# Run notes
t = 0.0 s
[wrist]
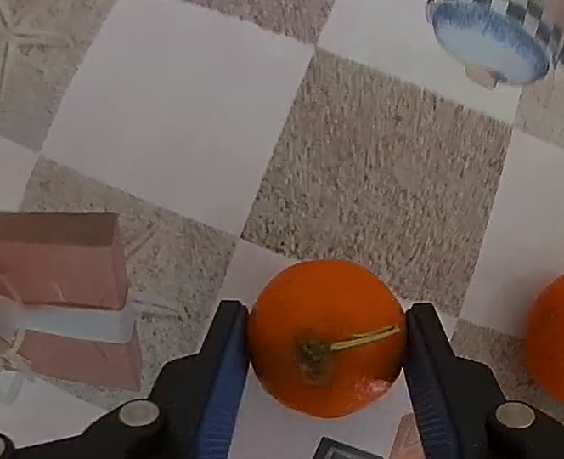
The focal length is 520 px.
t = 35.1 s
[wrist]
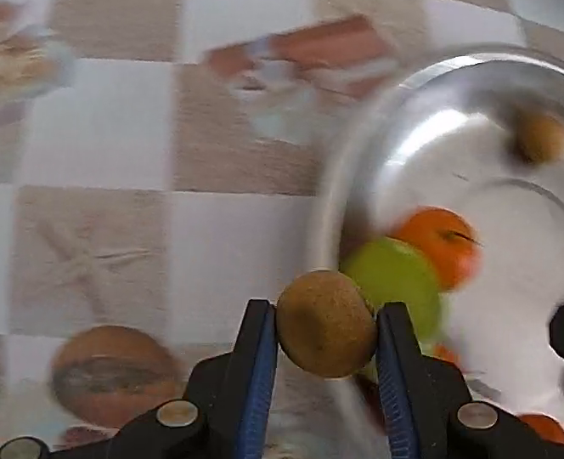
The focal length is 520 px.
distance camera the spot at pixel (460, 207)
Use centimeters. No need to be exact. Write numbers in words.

Twenty-four centimetres.

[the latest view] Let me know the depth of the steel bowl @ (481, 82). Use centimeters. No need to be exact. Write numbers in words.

Twenty-three centimetres.

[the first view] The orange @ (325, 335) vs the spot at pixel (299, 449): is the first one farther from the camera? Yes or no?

No.

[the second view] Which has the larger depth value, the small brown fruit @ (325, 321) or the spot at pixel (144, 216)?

The spot at pixel (144, 216).

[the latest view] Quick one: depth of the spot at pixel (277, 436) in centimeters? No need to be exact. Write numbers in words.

Twenty centimetres.

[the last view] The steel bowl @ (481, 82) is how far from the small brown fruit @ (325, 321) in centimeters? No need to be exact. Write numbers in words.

Eighteen centimetres.

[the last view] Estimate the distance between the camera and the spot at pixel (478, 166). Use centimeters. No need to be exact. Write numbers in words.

Twenty-five centimetres.

